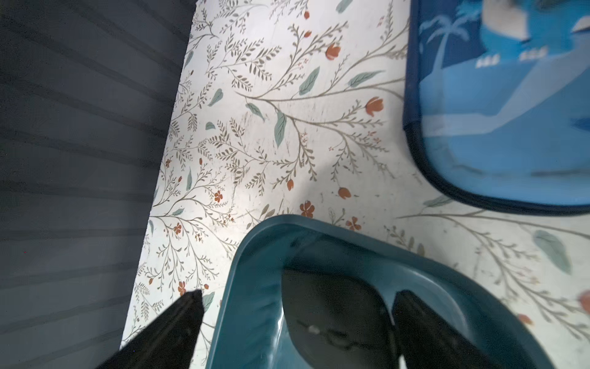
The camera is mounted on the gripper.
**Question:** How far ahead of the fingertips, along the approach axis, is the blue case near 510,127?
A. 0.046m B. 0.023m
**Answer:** A

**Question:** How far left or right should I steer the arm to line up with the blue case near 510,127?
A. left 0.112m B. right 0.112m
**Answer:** B

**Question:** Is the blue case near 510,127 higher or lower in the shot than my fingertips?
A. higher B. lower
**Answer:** A

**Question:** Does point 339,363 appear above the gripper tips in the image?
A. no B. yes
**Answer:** A

